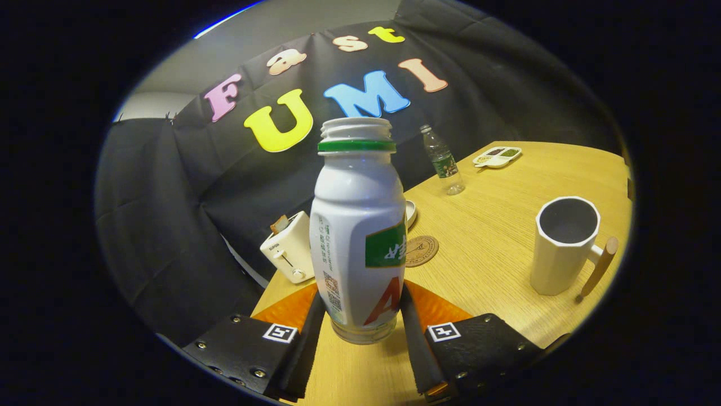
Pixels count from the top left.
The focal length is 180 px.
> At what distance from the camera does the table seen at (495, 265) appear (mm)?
about 228 mm
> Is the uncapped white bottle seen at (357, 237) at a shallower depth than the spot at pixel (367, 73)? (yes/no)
yes
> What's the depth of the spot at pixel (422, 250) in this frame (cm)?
about 36.4 cm
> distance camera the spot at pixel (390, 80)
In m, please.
about 0.679 m
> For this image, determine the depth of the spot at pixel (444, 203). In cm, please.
about 48.5 cm
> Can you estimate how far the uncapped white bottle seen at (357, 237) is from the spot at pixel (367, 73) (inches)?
about 38.3 in
